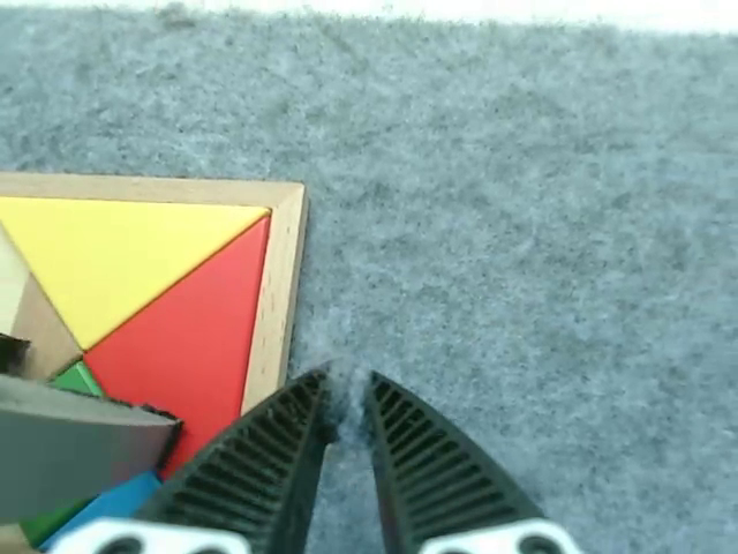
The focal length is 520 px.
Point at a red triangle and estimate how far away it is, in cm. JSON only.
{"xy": [175, 358], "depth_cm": 15.1}
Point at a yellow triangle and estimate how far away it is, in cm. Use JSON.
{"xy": [104, 256], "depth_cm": 16.2}
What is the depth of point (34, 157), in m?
0.187
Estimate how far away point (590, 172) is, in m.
0.175
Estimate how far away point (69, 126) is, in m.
0.191
